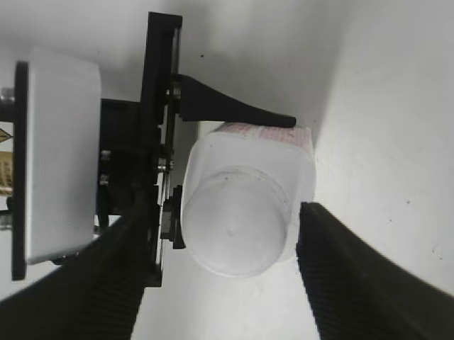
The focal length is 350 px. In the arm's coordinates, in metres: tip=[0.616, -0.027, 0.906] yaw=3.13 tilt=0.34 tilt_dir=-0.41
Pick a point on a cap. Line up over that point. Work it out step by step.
Cap: pixel (237, 220)
Going straight down, the gripper lands at: (225, 229)
Error right in the image: about 0.005 m
Error up in the image: about 0.004 m
Image right, in the arm's axes = (cos(yaw), sin(yaw)) = (cos(3.13), sin(3.13)) = (-1.000, 0.012)
Image up, in the arm's axes = (-sin(yaw), cos(yaw)) = (-0.012, -1.000)
Move = error right * image right + error up * image up = 0.005 * (-1.000, 0.012) + 0.004 * (-0.012, -1.000) = (-0.005, -0.004) m
Goal = tip + move = (0.616, -0.027) + (-0.005, -0.004) = (0.611, -0.031) m
Length of the move = sqrt((-0.005)^2 + (-0.004)^2) = 0.006 m
Already lined up (within 0.02 m)? 0.006 < 0.02, so yes
